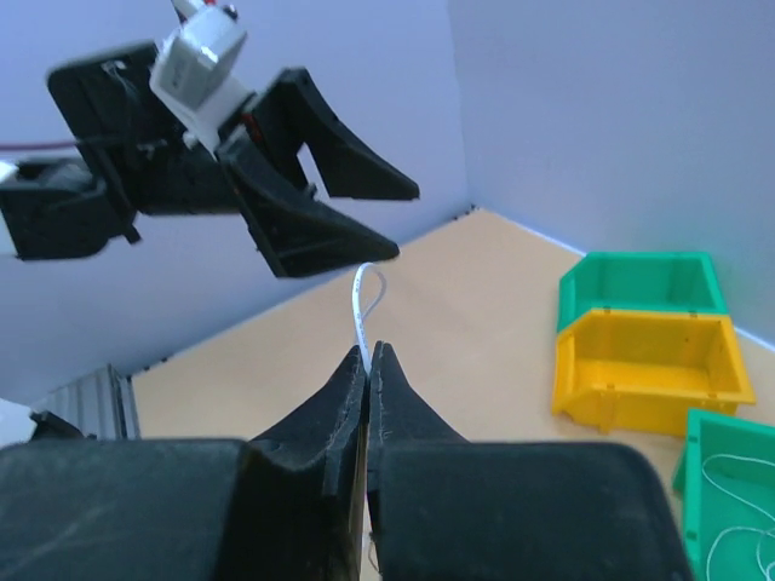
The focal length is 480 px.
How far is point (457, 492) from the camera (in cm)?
3.2
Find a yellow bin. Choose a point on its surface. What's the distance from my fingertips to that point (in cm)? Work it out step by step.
Where the fingertips would meet: pixel (372, 355), depth ≈ 14.9 cm
Yellow bin: pixel (633, 369), depth ≈ 57.2 cm
Forward = object depth - fingertip depth = 57.2 - 14.9 = 42.3 cm
Right of the fingertips ≈ 29.9 cm
Down from the fingertips ≈ 7.3 cm
Straight-line distance = √(forward² + right² + down²) = √(42.3² + 29.9² + 7.3²) = 52.3 cm
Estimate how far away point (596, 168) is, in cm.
68.8
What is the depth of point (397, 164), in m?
0.885
